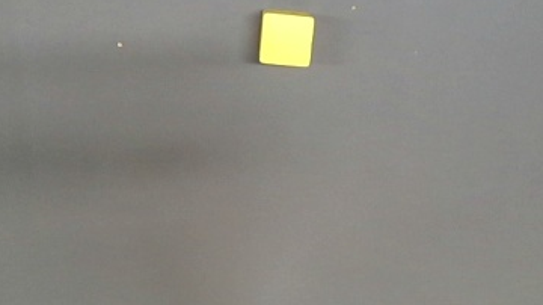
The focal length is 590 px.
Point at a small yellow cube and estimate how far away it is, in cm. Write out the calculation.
Pixel: (288, 30)
Opposite edges: (284, 66), (289, 13)
Size in pixels = √((289 − 284)² + (66 − 13)²) = 53 px
Real size ≈ 5.1 cm
Distance = focal length × real size / size in pixels = 590 × 5.1 / 53 = 56.8 cm
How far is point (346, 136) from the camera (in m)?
0.64
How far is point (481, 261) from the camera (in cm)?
68.5
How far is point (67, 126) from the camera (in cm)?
63.8
